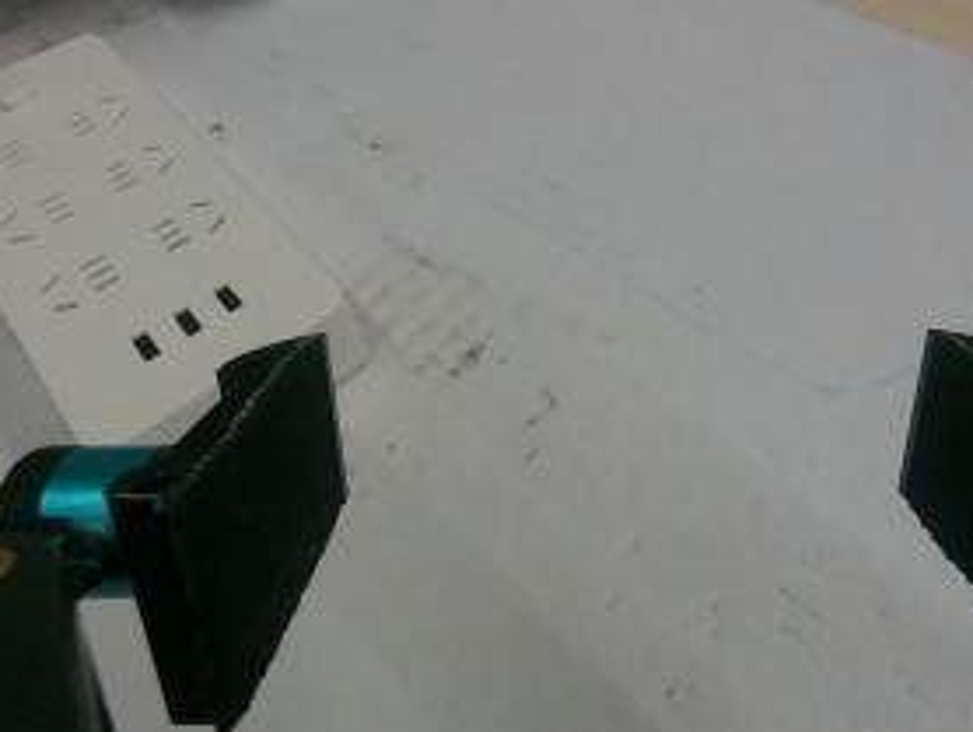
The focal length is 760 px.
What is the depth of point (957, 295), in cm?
26.1
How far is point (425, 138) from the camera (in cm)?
32.3
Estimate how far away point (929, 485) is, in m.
0.105
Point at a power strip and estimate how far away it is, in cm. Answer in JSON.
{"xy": [148, 271], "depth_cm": 24.6}
